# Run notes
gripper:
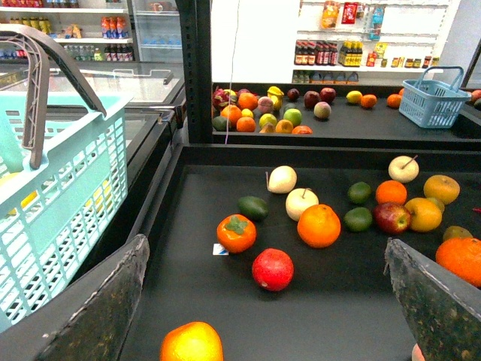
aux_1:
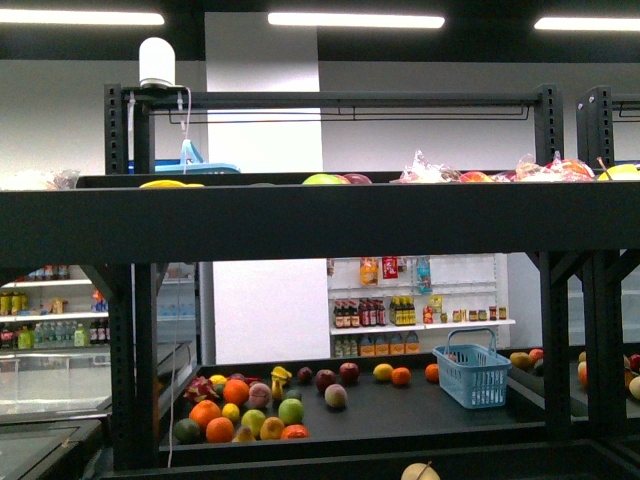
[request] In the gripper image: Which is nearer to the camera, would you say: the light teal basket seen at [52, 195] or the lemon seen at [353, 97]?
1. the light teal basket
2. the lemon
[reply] 1.
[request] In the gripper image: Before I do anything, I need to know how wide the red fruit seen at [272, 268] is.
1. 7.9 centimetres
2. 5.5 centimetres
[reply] 1.
